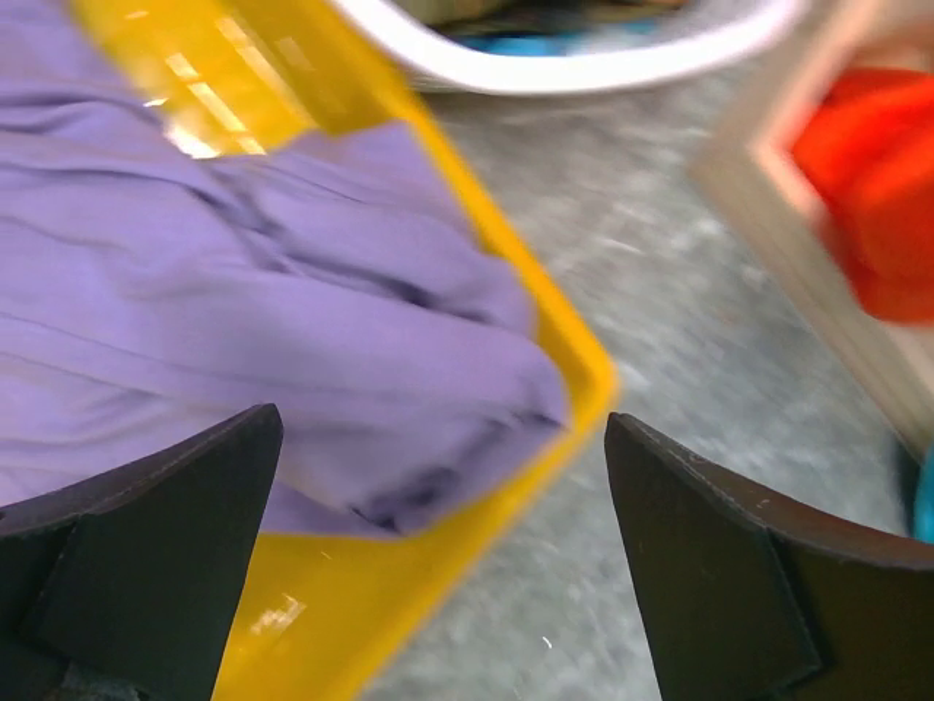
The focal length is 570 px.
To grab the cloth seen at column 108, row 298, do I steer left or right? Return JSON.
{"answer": "left"}

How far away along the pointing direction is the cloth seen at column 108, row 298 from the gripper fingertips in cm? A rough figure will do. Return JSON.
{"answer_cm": 5}

